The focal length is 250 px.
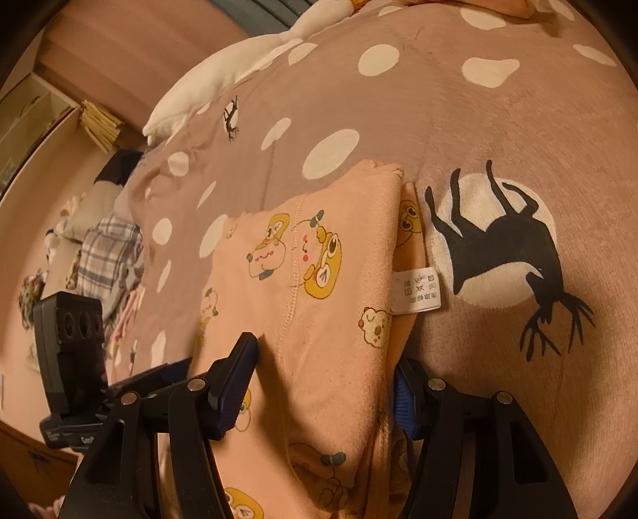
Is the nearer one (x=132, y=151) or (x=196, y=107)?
(x=196, y=107)

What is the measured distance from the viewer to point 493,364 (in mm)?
72

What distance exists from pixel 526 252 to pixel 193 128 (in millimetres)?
660

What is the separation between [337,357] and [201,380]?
52mm

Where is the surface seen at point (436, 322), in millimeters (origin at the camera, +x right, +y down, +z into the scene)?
(50, 21, 95)

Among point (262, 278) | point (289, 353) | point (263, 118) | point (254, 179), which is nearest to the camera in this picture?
point (289, 353)

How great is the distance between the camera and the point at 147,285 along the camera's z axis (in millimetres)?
495

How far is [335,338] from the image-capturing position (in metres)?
0.090

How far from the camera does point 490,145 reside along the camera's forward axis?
0.102m

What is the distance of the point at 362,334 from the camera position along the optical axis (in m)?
0.080

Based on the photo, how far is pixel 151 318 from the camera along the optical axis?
1.217ft

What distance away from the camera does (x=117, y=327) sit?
19.49 inches

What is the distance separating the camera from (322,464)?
0.222 feet

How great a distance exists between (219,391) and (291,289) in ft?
0.213

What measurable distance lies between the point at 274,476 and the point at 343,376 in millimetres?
58

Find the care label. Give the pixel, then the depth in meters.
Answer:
[417, 290], 0.098 meters

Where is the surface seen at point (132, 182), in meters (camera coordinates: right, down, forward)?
(-0.593, -0.292, 0.578)

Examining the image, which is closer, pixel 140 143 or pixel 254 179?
pixel 254 179
